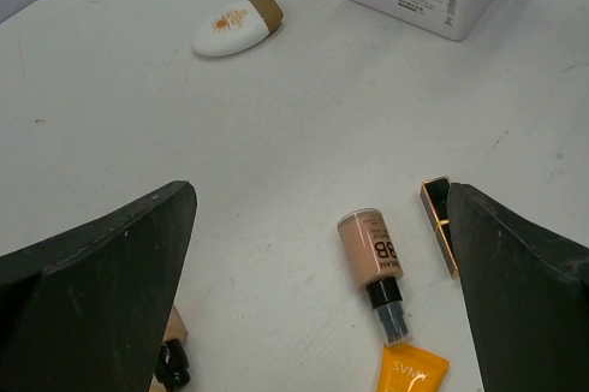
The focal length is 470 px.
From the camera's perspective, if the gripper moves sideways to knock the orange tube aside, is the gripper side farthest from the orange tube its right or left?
Left

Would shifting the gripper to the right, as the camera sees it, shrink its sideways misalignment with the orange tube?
Yes

